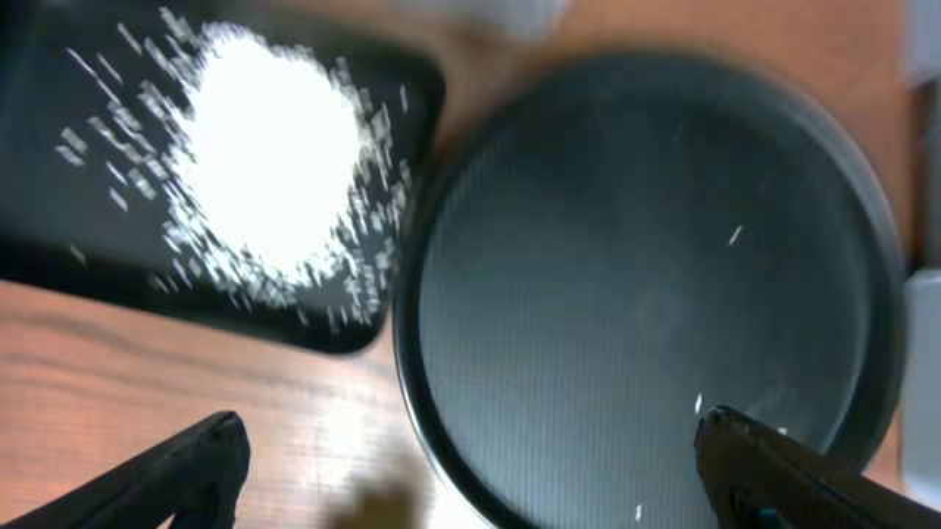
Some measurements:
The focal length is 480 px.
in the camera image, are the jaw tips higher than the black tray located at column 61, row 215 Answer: No.
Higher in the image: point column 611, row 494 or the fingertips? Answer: In the image, the fingertips appear higher than point column 611, row 494.
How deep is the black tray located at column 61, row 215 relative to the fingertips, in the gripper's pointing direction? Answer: Still 20.3 cm.
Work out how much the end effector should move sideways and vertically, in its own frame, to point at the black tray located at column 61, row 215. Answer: It's 25.5 cm left and 2.8 cm down in the gripper's frame.
